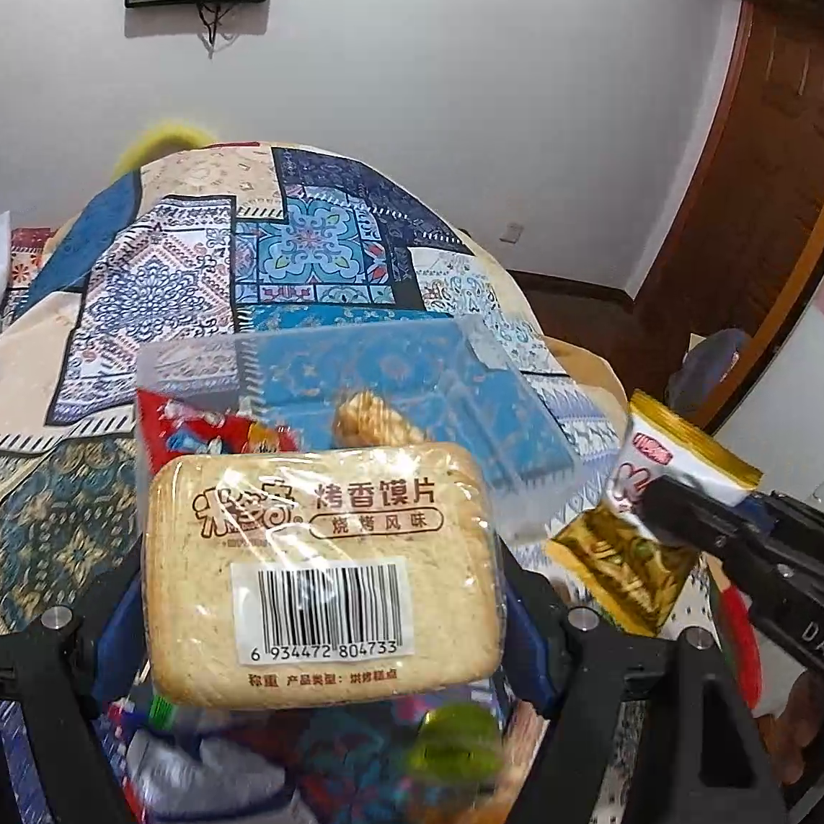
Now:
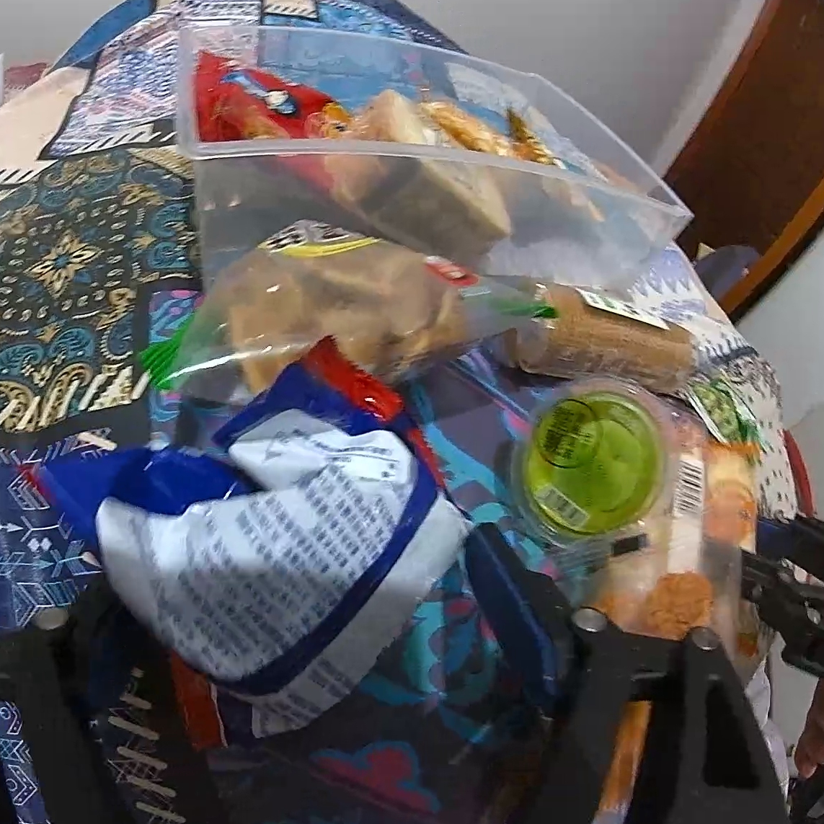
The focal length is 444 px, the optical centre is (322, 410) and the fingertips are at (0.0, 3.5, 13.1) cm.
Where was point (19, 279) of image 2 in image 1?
[50, 565]
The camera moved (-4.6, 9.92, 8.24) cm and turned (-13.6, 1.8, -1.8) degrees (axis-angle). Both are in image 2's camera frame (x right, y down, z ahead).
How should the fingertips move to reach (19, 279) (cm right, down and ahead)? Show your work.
In image 1: (50, 565)
Lens distortion: too large to triangulate
Estimated depth ≈ 16.3 cm
Right of the camera ≈ -14.0 cm
Down from the camera ≈ -6.0 cm
From the fingertips = (right, down, depth) - fingertips = (-14.0, -6.0, 16.3) - (0.0, 3.5, 13.1) = (-14.0, -9.5, 3.2) cm
Between the fingers? no
